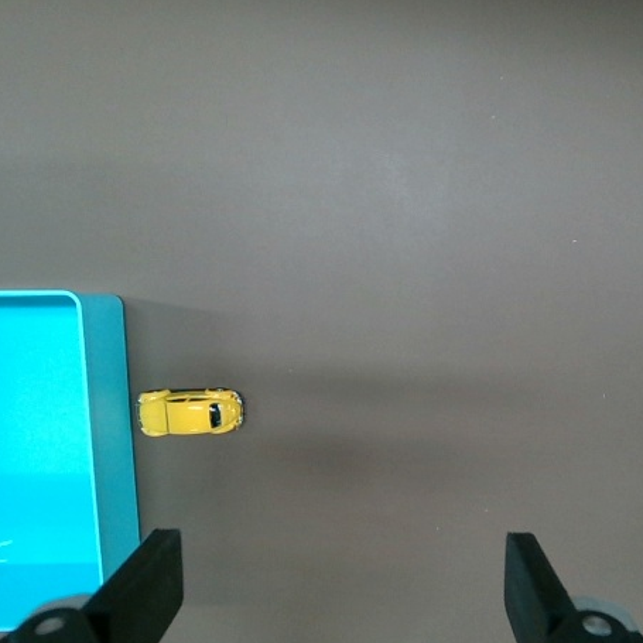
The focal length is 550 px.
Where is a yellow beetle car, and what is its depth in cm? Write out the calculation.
Position in the image: (170, 411)
Edge pixels: (138, 413), (243, 409)
Apparent span = sqrt((243 - 138)^2 + (413 - 409)^2) = 105 px
Actual span: about 10.6 cm
Depth = focal length * actual span / apparent span = 550 * 10.6 / 105 = 55.5 cm
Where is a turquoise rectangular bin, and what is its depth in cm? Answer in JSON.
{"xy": [28, 444], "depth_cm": 59.4}
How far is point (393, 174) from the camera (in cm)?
56.7
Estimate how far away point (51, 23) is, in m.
0.544
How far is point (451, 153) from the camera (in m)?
0.565
